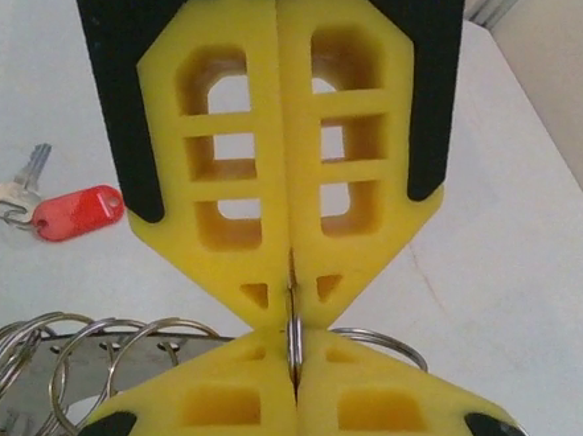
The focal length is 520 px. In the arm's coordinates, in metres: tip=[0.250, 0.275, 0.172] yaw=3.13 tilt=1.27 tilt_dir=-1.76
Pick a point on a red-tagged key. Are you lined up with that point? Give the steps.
Red-tagged key: pixel (78, 213)
Going straight down, the gripper lands at: (297, 353)
Error right in the picture ≈ -0.038 m
Error up in the picture ≈ 0.123 m
Picture right, in the arm's axes = (cos(yaw), sin(yaw)) = (cos(3.13), sin(3.13)) = (-1.000, 0.012)
Picture up, in the arm's axes = (-sin(yaw), cos(yaw)) = (-0.012, -1.000)
Move = error right · picture right + error up · picture up = -0.038 · (-1.000, 0.012) + 0.123 · (-0.012, -1.000) = (0.037, -0.123) m
Target = tip + move = (0.250, 0.275) + (0.037, -0.123) = (0.287, 0.152) m
Distance to move = √(0.037² + (-0.123)²) = 0.128 m
Lined up (within 0.02 m)? 0.128 ≥ 0.02, so no
